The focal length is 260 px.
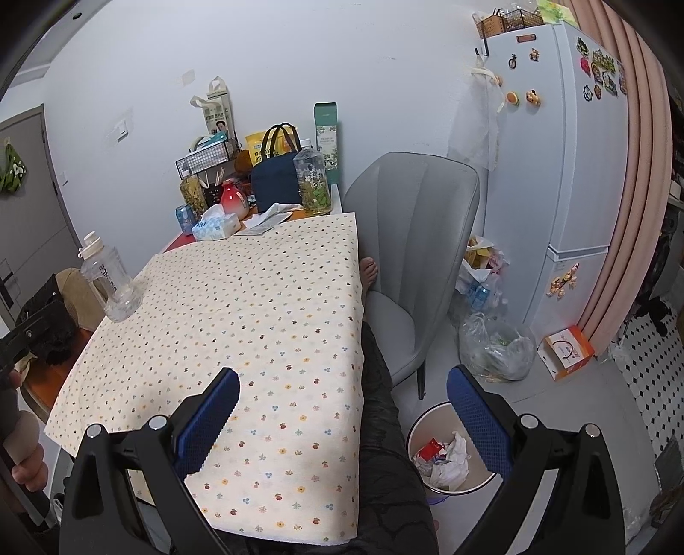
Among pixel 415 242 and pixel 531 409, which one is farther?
pixel 531 409

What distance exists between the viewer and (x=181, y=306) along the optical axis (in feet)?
1.602

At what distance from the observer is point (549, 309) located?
87.6 centimetres

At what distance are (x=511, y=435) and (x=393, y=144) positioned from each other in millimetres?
1184

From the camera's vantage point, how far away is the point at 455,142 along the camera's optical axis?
96.5 centimetres

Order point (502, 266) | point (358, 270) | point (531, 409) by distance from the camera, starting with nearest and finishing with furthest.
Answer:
point (358, 270)
point (531, 409)
point (502, 266)

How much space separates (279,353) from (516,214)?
3.534ft

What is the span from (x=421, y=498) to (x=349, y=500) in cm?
16.4

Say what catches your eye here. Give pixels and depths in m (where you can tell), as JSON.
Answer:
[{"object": "waste bin", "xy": [453, 453], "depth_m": 0.610}, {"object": "dark-clothed leg", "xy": [385, 427], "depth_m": 0.409}, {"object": "fridge", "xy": [556, 162]}, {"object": "grey chair", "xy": [411, 239], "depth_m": 0.725}]

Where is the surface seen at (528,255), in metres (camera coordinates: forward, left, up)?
(0.887, -0.778, 0.154)

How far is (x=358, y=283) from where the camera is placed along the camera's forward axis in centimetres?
51.3

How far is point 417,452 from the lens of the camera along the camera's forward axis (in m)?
0.669

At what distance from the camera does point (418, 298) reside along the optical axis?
2.360ft

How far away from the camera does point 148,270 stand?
0.674 meters

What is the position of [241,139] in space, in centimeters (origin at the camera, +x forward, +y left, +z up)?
(95.9, 44.4, 67.8)

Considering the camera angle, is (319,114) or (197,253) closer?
(197,253)

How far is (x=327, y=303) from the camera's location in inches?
17.18

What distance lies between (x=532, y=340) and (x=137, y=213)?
6.636ft
